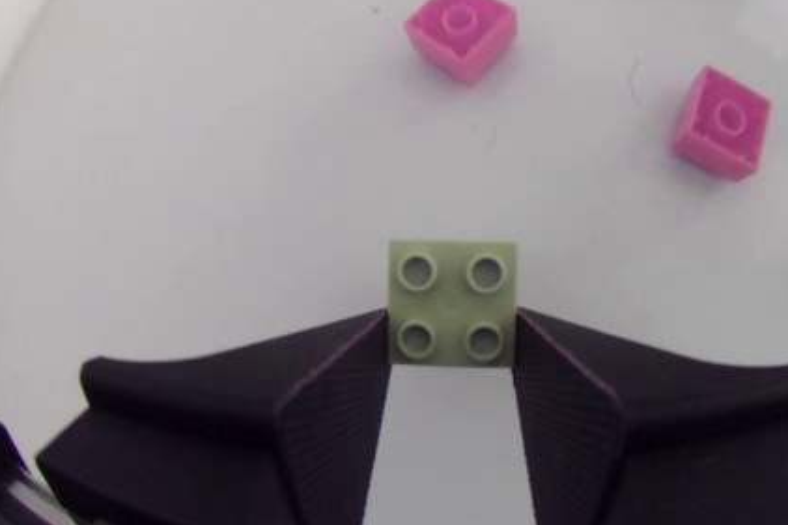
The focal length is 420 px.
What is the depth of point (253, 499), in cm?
3.3
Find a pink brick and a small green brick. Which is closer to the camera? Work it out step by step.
Pink brick: pixel (460, 28), depth ≈ 15.8 cm
Small green brick: pixel (452, 277), depth ≈ 10.1 cm
Compare the depths: 10.1 < 15.8
Closer: small green brick
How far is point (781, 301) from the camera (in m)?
0.13
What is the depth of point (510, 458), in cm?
13.7
